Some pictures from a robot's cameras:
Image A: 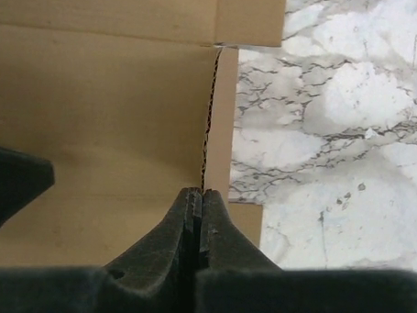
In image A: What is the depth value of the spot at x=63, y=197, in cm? Around 22.8 cm
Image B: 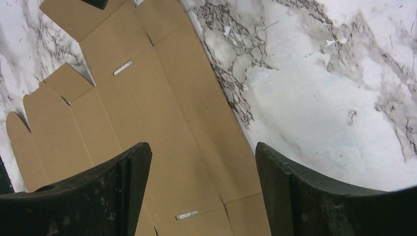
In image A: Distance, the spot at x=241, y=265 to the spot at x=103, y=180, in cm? Around 16.7 cm
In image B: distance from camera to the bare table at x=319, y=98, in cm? Around 17.4 cm
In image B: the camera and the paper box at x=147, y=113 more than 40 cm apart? No
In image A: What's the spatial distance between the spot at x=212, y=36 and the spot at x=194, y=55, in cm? Around 1.6 cm
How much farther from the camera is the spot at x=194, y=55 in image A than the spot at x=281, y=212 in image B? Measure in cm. 13.5 cm
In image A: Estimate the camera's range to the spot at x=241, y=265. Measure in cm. Around 7.9 cm
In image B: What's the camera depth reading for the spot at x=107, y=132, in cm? Around 25.4 cm
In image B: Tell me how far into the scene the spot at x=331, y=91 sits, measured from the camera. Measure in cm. Around 17.1 cm
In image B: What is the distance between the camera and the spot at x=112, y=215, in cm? Around 9.1 cm
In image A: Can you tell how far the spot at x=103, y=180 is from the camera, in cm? Around 23.2 cm
